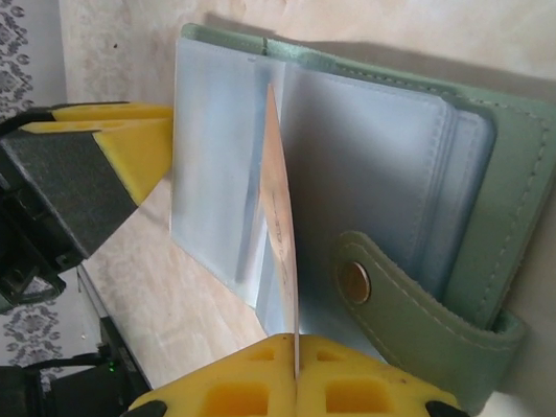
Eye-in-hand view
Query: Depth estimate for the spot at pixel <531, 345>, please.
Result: I'd say 8.0 cm.
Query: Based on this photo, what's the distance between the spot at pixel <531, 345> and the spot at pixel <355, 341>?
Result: Around 4.0 cm.
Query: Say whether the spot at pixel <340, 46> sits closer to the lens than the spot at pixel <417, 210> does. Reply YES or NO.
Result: NO.
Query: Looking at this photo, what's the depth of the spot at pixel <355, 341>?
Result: Roughly 10.4 cm from the viewpoint.
